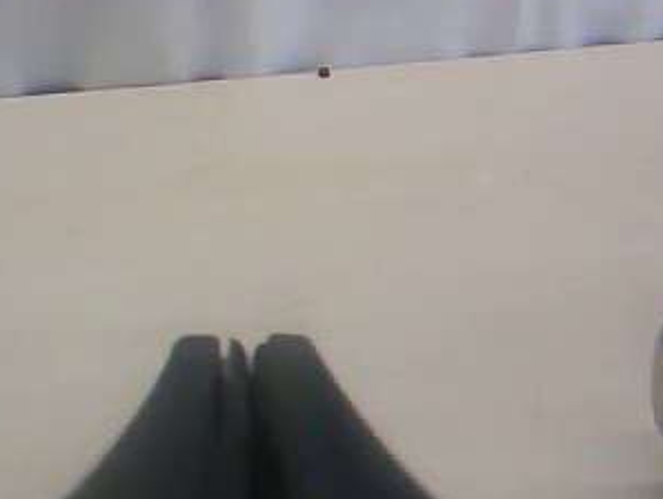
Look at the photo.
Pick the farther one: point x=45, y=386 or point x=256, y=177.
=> Point x=256, y=177.
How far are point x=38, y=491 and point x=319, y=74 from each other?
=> 35.8 centimeters.
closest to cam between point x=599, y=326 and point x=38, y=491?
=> Point x=38, y=491.
